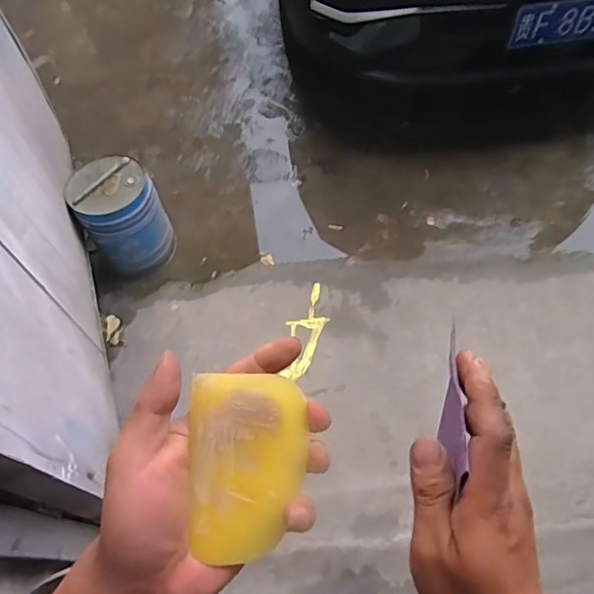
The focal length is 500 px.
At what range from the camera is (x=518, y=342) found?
1.536 meters

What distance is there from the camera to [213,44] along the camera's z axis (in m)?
2.525

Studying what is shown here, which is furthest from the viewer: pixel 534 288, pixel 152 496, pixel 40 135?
pixel 534 288

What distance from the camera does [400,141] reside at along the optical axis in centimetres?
205.6

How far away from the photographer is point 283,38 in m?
2.532

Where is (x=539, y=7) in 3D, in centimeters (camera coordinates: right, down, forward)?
(75.3, -90.1, 156.8)

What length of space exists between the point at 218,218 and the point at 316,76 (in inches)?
30.15

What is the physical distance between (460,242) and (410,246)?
7.30 inches

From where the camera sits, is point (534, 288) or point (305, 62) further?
point (305, 62)

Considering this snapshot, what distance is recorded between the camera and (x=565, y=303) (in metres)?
1.647

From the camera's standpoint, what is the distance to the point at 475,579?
0.255m

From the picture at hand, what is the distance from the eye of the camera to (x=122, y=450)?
249 mm

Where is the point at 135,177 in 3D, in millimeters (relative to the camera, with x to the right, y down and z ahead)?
(-515, -382, 1610)

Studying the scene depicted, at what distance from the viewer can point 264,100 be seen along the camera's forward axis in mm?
2253

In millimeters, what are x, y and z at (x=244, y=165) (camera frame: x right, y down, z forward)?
(-220, -547, 2100)

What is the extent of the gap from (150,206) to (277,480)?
153.2cm

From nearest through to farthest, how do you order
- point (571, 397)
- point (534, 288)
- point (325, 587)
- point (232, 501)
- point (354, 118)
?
point (232, 501) → point (325, 587) → point (571, 397) → point (534, 288) → point (354, 118)

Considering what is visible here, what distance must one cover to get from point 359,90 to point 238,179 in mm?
605

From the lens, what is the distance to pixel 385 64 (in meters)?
1.938

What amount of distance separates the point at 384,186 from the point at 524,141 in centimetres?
63.0

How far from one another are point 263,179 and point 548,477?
4.712ft

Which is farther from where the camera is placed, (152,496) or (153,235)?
(153,235)

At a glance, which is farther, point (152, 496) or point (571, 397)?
point (571, 397)
